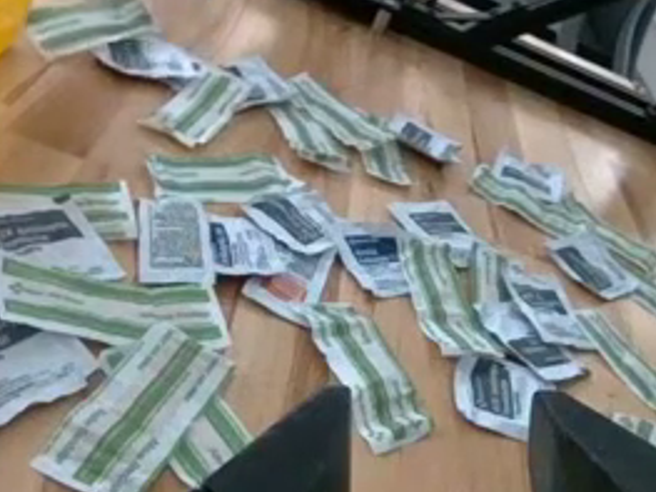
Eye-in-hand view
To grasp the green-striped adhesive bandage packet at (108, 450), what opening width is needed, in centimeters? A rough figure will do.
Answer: 3 centimeters.
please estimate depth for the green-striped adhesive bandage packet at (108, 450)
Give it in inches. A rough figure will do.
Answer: 11 inches.
